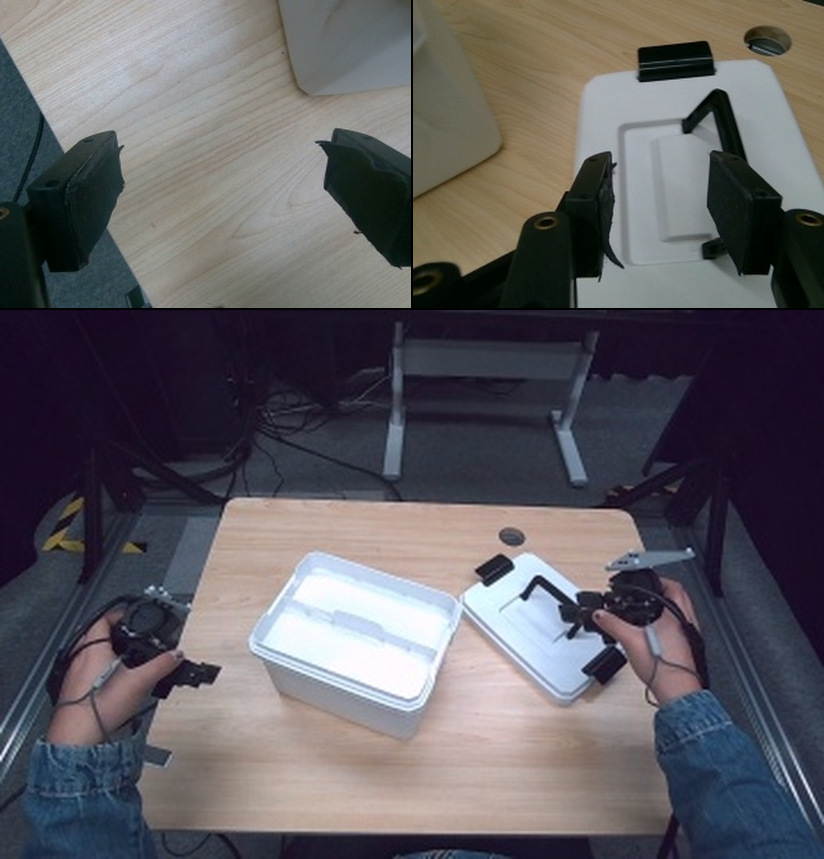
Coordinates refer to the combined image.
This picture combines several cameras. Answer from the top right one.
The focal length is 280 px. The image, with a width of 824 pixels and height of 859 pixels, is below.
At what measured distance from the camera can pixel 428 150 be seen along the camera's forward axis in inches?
8.62

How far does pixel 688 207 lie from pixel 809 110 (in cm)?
15.4

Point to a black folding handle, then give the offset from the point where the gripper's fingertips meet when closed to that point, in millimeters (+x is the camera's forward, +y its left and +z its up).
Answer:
(727, 118), offset (60, -51, 29)

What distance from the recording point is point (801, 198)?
183mm

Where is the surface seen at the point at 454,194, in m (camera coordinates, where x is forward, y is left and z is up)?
(0.250, 0.140, -0.035)

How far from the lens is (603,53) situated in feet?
1.029

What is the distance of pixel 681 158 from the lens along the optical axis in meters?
0.210

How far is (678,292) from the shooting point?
0.558 feet

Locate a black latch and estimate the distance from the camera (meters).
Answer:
(674, 61), 0.241 meters

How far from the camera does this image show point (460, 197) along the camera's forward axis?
0.249 metres

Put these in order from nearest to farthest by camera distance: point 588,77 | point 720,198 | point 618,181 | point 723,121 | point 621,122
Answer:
1. point 720,198
2. point 723,121
3. point 618,181
4. point 621,122
5. point 588,77

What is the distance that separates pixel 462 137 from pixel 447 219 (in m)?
0.072

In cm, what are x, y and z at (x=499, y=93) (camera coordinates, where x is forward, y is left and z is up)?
(30.5, 12.5, 6.5)

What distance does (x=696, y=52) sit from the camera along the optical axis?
0.793ft

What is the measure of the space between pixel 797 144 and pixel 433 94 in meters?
0.258

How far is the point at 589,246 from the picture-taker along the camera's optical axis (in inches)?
2.95

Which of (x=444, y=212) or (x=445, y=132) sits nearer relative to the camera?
(x=445, y=132)

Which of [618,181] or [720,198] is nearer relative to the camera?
[720,198]
